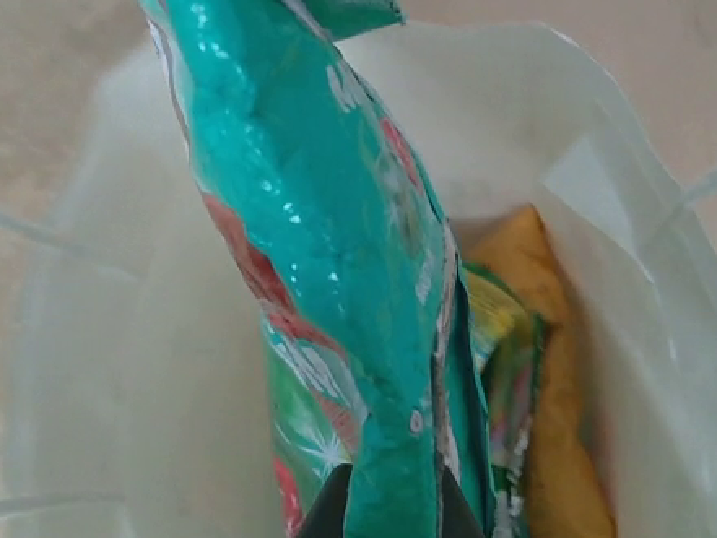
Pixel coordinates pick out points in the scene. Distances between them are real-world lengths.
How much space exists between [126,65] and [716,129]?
0.363 metres

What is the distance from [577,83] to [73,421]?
0.565 ft

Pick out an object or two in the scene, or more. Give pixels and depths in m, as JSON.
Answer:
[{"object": "orange packet", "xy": [556, 399], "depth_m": 0.278}]

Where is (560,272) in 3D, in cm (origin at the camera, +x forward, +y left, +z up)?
(29.8, -9.5, -0.2)

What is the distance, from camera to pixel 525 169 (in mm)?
263

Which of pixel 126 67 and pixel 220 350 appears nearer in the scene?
pixel 126 67

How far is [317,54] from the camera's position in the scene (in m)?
0.067

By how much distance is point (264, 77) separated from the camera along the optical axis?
0.061m

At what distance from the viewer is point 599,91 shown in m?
0.165

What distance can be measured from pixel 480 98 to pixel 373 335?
15.9cm

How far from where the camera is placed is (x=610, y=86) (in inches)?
6.34

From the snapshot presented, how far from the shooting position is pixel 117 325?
0.214 metres

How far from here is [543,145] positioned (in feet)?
0.707

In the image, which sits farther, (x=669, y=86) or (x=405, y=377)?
(x=669, y=86)

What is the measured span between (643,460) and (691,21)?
1.068 ft

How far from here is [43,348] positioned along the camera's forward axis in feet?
0.602

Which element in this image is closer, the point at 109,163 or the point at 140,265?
the point at 109,163

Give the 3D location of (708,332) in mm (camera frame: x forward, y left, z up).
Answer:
(148, -83, -15)
